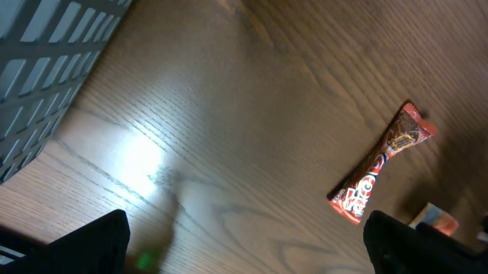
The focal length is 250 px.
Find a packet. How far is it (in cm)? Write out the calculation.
Pixel: (409, 129)
Edges: (338, 212), (420, 117)
Apparent size = √((420 - 338)² + (212 - 117)²) = 125 px
True size ≈ 17.2 cm
Depth = focal length × true size / apparent size = 250 × 17.2 / 125 = 34.4 cm
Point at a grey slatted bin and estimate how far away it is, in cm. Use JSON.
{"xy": [56, 31], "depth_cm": 15.0}
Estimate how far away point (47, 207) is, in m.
0.315
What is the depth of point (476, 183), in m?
0.396
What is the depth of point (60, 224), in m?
0.325
